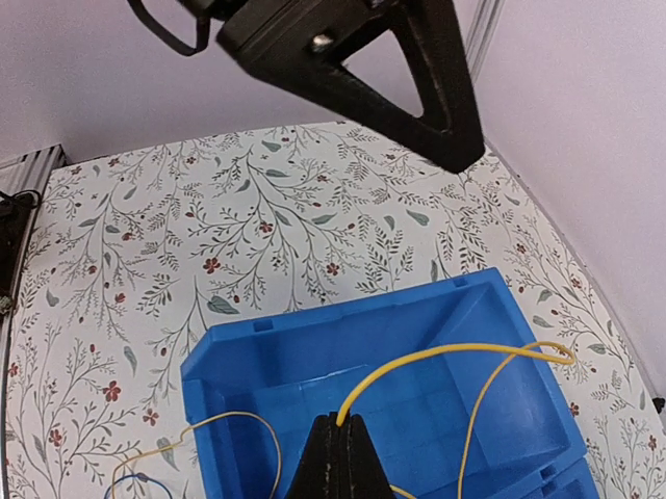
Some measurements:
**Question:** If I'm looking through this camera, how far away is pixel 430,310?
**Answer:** 243 millimetres.

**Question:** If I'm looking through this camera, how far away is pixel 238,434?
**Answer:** 251 millimetres.

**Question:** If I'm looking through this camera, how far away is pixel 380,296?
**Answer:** 221 millimetres.

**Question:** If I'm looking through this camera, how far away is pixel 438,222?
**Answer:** 425 millimetres.

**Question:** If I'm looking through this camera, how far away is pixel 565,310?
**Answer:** 364 millimetres.

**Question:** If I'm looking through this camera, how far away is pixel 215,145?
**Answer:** 475 millimetres.

